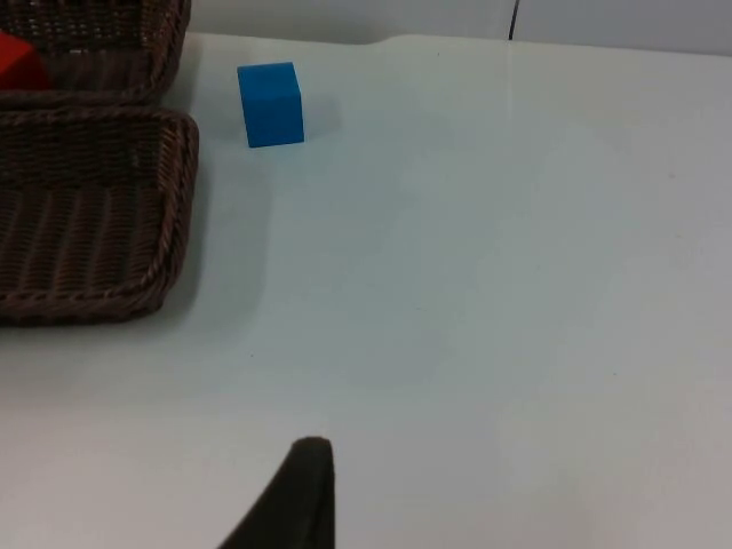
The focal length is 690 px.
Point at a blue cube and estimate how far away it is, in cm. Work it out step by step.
Position in the image: (272, 104)
Edge pixels: (266, 64), (276, 144)
Size in the image = √((276 - 266)² + (144 - 64)²) = 81 px
True size ≈ 6.8 cm
Distance from the camera = focal length · true size / size in the image = 690 · 6.8 / 81 = 57.9 cm
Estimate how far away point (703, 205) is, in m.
0.57
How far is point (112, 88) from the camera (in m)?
0.64
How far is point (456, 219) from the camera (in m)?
0.56
